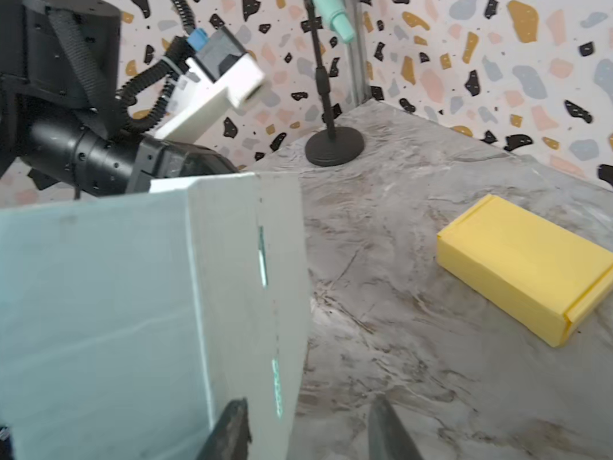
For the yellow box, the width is 10.9 centimetres.
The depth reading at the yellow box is 39.4 centimetres.
